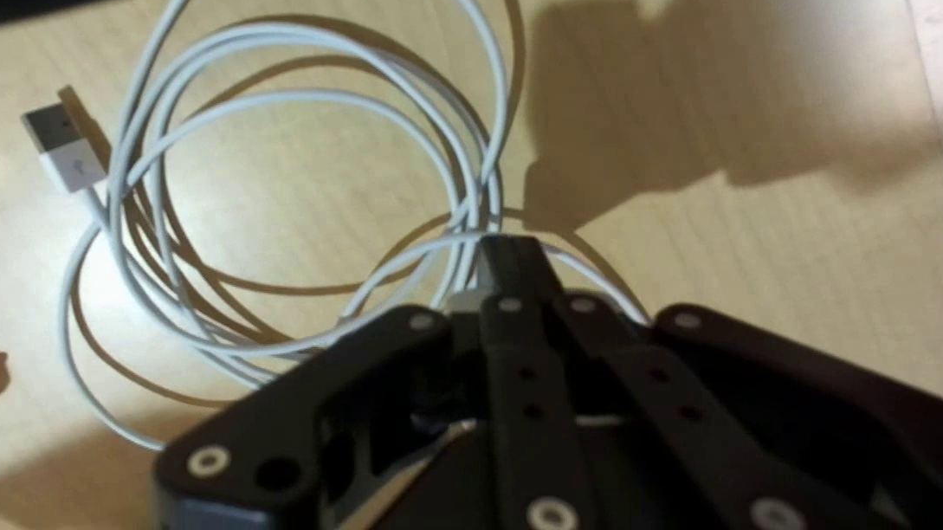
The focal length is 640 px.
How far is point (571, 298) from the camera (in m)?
0.135
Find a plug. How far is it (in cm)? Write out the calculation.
Pixel: (65, 149)
Endpoints: (44, 107), (85, 188)
Apparent size = √((85 − 44)² + (188 − 107)²) = 91 px
True size ≈ 2.6 cm
Depth = focal length × true size ÷ apparent size = 640 × 2.6 ÷ 91 = 18.3 cm
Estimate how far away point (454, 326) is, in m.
0.131
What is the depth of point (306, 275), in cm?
20.6
